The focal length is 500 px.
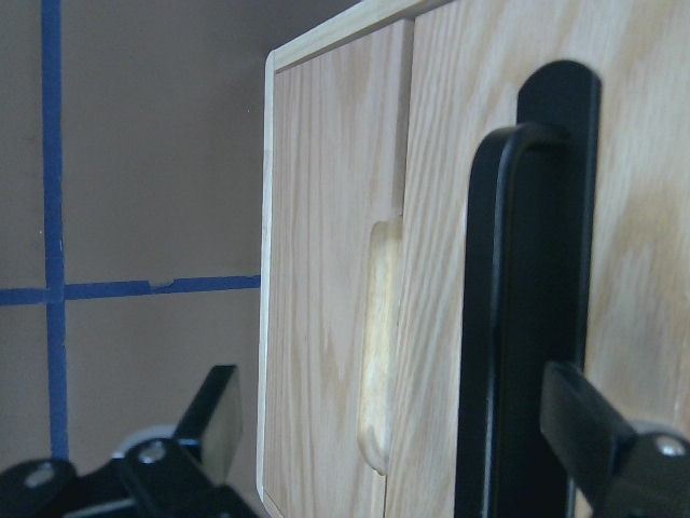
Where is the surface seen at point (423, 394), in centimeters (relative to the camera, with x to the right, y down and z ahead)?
(3.1, 6.2, 22.6)

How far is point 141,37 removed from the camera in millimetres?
318

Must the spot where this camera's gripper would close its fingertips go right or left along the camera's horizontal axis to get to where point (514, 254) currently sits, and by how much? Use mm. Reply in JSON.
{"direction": "right", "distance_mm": 35}

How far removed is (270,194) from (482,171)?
235 millimetres

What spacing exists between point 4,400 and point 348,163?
0.833 feet

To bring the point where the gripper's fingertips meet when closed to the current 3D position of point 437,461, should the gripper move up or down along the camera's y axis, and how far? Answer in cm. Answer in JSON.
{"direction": "down", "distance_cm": 5.0}

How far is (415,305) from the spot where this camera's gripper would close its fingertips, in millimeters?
73

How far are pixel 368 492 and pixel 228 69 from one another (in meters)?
0.283

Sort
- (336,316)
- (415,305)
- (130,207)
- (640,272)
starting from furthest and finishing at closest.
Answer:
(130,207), (336,316), (415,305), (640,272)

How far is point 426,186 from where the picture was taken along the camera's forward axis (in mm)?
219

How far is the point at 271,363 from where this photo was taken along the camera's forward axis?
0.368 meters

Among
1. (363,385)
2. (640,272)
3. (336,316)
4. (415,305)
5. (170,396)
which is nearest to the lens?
(640,272)

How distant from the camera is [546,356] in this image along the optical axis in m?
0.156

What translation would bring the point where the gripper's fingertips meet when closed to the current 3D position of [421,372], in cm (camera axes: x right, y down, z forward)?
(1.9, 1.3, 6.8)

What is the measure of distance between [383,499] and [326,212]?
0.512 ft

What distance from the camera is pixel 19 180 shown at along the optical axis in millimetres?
295

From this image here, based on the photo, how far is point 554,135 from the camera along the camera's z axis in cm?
15.4

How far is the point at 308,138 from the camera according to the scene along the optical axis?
0.309m

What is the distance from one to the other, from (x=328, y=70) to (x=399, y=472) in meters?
0.217

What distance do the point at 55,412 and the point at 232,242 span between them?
157mm

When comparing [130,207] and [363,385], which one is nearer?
[363,385]

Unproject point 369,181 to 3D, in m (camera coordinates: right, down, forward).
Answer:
(0.008, -0.038, 0.255)

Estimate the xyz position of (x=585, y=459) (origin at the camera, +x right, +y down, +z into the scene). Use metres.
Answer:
(0.054, 0.047, 0.118)

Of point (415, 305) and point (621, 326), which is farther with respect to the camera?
point (415, 305)

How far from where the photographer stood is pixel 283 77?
1.103 feet

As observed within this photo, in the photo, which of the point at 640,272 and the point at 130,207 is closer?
the point at 640,272

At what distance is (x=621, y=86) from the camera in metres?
0.150
